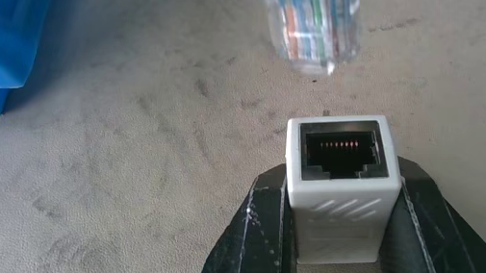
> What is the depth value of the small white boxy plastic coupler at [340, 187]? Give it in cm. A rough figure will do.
I'd estimate 7 cm.
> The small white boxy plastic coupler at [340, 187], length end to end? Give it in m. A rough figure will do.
0.03 m end to end.
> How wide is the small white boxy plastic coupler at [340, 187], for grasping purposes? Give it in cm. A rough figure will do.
Roughly 2 cm.
